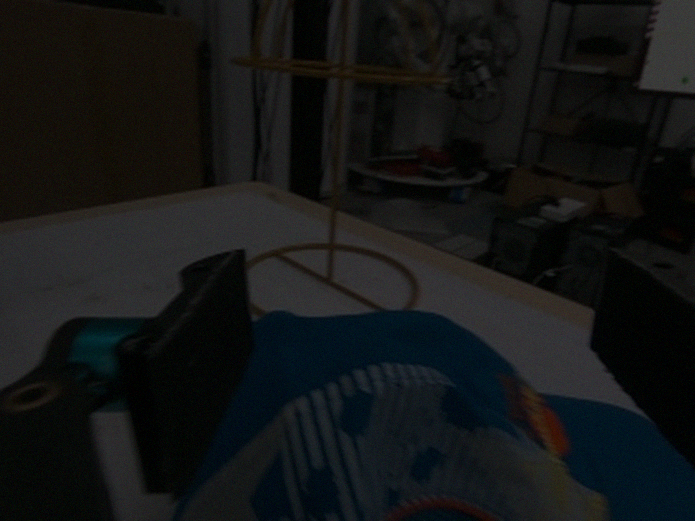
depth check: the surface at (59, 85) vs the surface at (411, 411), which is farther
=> the surface at (59, 85)
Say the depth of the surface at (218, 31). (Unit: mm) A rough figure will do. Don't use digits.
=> one thousand eight hundred thirteen millimetres
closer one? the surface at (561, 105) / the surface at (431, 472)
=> the surface at (431, 472)
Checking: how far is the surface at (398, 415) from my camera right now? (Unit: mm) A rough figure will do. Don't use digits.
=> one hundred twenty-four millimetres
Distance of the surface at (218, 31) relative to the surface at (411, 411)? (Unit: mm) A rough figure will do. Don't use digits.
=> one thousand nine hundred eighty-two millimetres
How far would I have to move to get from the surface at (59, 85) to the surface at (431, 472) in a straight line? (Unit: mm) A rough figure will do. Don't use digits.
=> one thousand eight hundred ninety-four millimetres
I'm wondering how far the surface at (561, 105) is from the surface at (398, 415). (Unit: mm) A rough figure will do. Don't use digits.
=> three thousand five hundred seven millimetres
